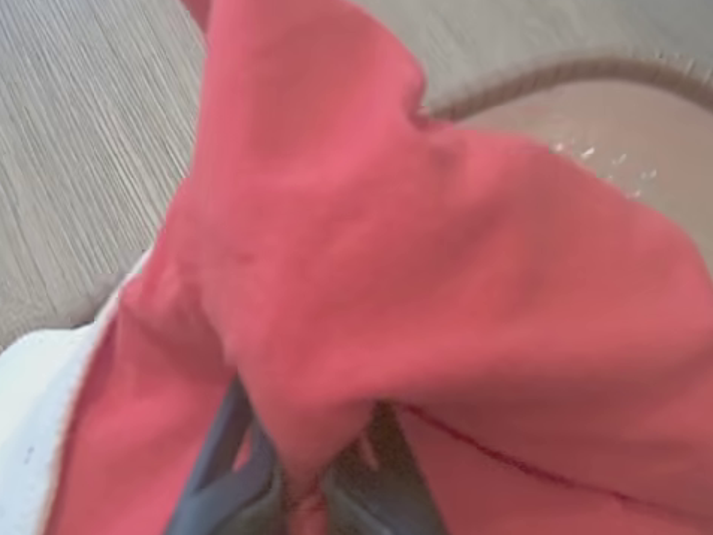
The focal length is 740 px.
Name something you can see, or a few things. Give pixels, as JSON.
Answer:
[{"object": "cloth", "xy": [423, 281]}]

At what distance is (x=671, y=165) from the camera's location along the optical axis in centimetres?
28.5

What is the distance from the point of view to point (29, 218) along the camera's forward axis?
414 millimetres

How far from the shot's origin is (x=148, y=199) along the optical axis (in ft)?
1.363

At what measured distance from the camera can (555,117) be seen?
27.4cm

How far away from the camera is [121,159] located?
423 mm

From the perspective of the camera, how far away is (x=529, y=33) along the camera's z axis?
0.440m

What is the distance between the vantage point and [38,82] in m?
0.439
